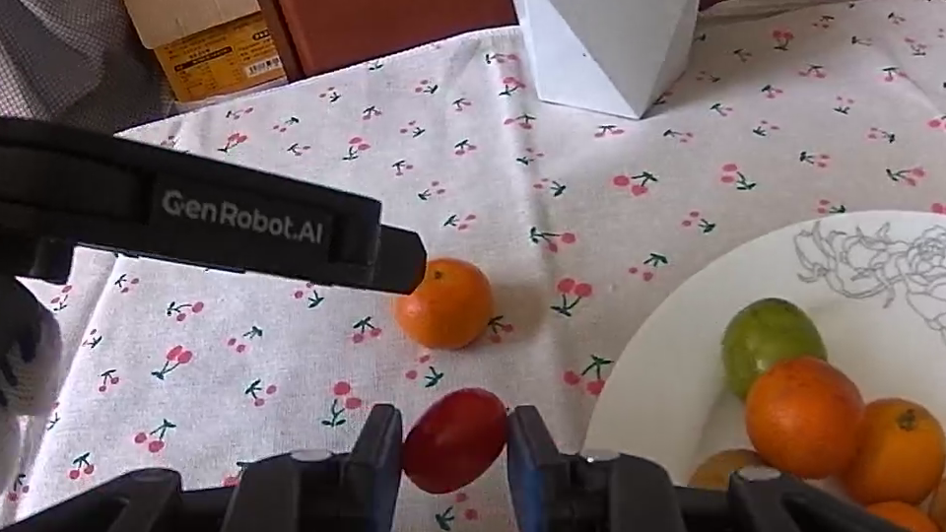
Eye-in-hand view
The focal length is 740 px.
If the small red cherry tomato located at x=462, y=431 were moved halfway toward the orange located at x=802, y=404, would it then be right of the orange located at x=802, y=404 in the camera's view? Format: JSON
=> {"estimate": "no"}
Is it wrong to say that the small red cherry tomato located at x=462, y=431 sits right of the orange located at x=802, y=404 from the camera's point of view? Format: JSON
=> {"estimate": "yes"}
To get the green fruit located at x=769, y=333 more centred, should the arm rotate the camera a bit left? Format: JSON
=> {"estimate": "no"}
